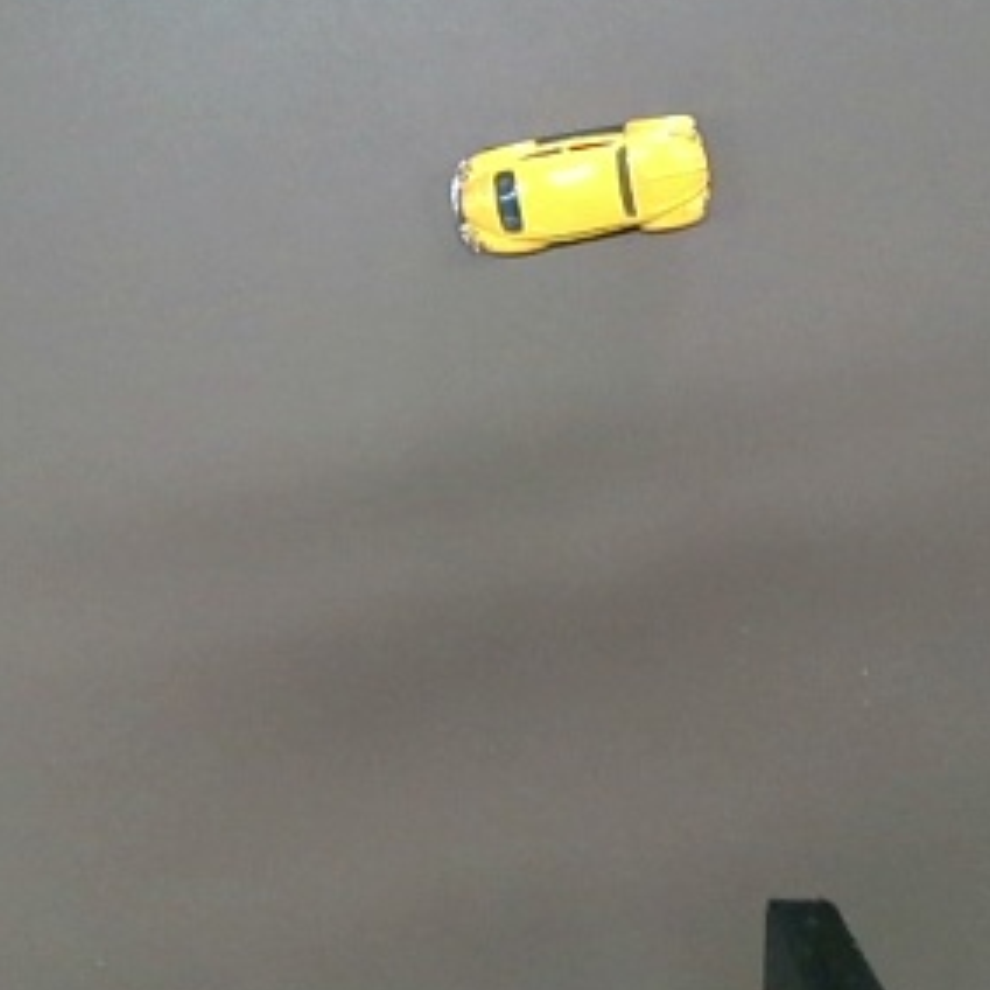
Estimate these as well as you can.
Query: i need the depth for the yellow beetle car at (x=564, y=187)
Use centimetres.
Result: 57.3 centimetres.
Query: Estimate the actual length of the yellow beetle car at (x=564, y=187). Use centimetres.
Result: Best guess, 11.1 centimetres.
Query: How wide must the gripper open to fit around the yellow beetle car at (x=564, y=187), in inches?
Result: I'd estimate 1.8 inches.
